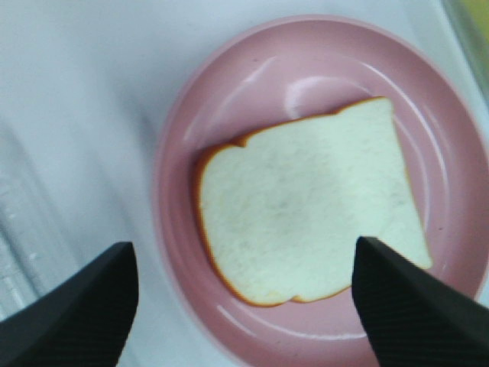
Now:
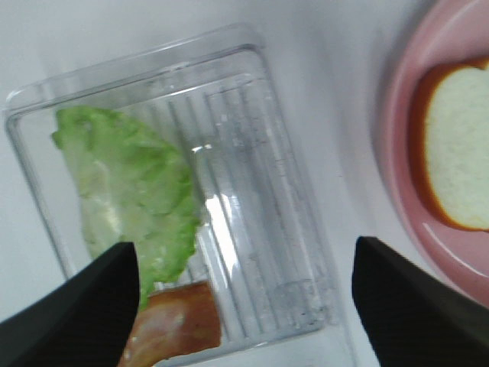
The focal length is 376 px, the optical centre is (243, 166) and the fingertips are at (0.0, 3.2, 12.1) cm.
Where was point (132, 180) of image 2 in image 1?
out of view
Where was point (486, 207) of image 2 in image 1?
[279, 279]
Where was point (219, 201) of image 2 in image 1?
out of view
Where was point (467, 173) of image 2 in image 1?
[252, 250]
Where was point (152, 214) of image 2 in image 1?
out of view
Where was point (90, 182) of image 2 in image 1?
out of view
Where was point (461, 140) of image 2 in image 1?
[239, 218]
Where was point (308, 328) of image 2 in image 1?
out of view
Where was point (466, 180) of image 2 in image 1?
[253, 256]
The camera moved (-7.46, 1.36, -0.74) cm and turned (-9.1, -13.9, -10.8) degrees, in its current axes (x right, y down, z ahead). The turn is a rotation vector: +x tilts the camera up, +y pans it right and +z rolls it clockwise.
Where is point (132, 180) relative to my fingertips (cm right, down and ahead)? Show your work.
Same point in image 1: out of view, so can't triangulate
Depth by eye ≈ 19.7 cm
Right of the camera = (x - centre x) · depth / focal length = (132 - 243) · 19.7 / 376 = -5.8 cm
Down from the camera = (y - centre y) · depth / focal length = (180 - 166) · 19.7 / 376 = 0.7 cm
From the fingertips = (right, down, depth) - fingertips = (-5.8, 0.7, 19.7) - (0.0, 3.2, 12.1) = (-5.8, -2.5, 7.6) cm
Between the fingers? no
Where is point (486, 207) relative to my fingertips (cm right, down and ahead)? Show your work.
Same point in image 1: (279, 279)
Lens distortion: small
Corrected for the turn = (279, 279) rotated by (9.1, 13.9, 10.8) degrees = (355, 234)
Disparity in x = 355 - 486 = -131 px
Pixels from centre = 355 - 243 = 112 px
Depth = (focal length · move right - pixels from centre · move ahead) / disparity = (376 · (-7.46) - 112 · (-0.74)) / (-131) = (-2804.96 - (-82.88)) / (-131) = -2722.08 / (-131) = 20.8 cm
Right of the camera ≈ 13.3 cm
Down from the camera ≈ 2.2 cm
From the fingertips = (right, down, depth) - fingertips = (13.3, 2.2, 20.8) - (0.0, 3.2, 12.1) = (13.3, -1.0, 8.7) cm
Between the fingers? no
